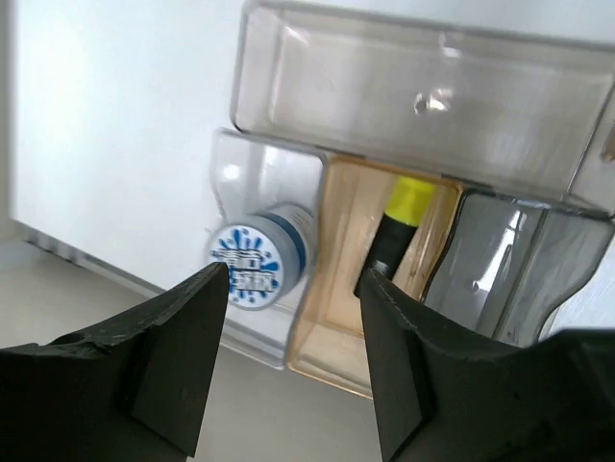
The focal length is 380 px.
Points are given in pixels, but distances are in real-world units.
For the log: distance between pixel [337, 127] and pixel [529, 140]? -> 13.3 cm.
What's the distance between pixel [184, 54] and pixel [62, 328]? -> 28.8 cm.
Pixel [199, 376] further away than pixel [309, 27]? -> No.
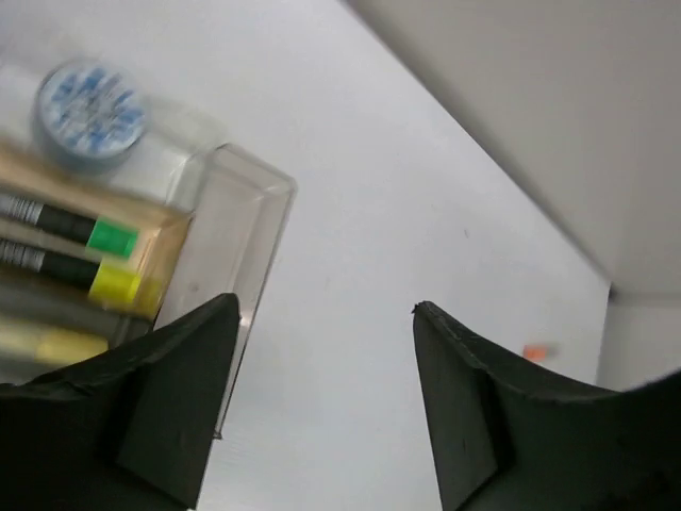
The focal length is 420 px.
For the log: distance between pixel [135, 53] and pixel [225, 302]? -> 32.9 cm.
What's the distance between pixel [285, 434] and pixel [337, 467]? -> 8.4 cm.
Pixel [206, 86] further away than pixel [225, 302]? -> Yes.
